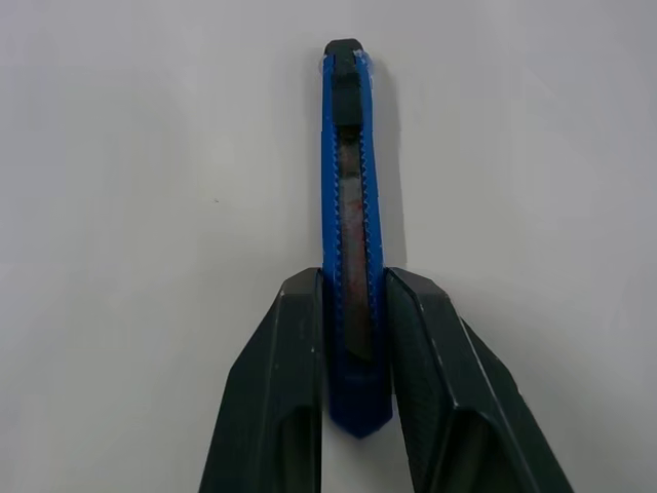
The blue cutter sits ten centimetres from the camera.
